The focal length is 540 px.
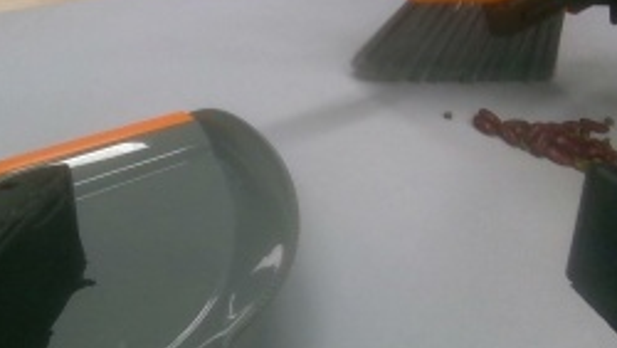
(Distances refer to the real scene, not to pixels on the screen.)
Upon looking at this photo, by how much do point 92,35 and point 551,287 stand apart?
30.0 centimetres

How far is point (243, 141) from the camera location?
0.251 metres

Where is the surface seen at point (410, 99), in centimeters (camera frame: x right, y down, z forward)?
(6.2, -4.6, 33.3)

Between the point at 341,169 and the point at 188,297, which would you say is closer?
the point at 188,297

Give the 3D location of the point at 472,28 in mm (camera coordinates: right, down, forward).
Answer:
(121, -108, 402)

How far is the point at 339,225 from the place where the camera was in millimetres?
238

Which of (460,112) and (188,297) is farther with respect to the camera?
(460,112)

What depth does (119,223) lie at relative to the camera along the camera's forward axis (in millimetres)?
217

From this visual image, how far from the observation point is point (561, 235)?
0.254 metres

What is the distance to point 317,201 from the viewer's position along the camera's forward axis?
24.9 cm

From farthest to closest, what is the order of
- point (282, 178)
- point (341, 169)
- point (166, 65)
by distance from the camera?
point (166, 65)
point (341, 169)
point (282, 178)

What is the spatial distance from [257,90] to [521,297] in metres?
0.180

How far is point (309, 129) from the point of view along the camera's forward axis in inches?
11.51

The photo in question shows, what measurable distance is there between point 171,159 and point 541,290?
0.171 m

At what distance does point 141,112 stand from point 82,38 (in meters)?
0.098

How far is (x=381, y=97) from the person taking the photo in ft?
1.082

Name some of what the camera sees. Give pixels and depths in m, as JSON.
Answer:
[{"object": "dustpan", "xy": [119, 262], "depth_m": 0.203}]

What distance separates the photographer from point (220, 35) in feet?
1.201
